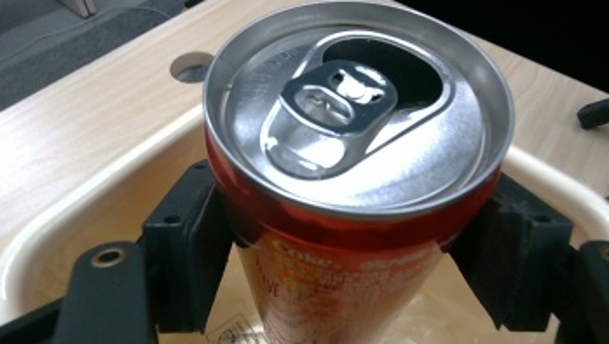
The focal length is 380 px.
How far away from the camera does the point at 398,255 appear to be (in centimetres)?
6.6

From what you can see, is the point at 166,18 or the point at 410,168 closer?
the point at 410,168

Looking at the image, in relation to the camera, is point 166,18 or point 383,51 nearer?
point 383,51

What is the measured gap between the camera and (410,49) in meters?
0.086

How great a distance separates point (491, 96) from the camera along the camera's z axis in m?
0.078

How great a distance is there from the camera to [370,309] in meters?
0.083

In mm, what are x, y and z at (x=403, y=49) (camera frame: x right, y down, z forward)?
(23, -28, 85)

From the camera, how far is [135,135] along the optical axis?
331mm

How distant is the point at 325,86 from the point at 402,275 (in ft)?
0.131

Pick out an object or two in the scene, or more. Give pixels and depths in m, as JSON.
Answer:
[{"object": "basket", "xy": [44, 236], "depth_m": 0.112}]

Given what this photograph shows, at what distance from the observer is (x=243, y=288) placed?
0.823 feet

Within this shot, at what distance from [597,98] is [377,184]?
0.444m

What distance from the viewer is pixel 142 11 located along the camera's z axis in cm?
155.2

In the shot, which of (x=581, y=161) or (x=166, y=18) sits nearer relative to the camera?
(x=581, y=161)

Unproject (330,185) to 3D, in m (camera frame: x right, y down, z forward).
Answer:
(0.004, 0.002, 0.065)

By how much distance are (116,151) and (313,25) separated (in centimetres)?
28.3

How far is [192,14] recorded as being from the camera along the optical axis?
44.0 centimetres

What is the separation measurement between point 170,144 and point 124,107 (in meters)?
0.246
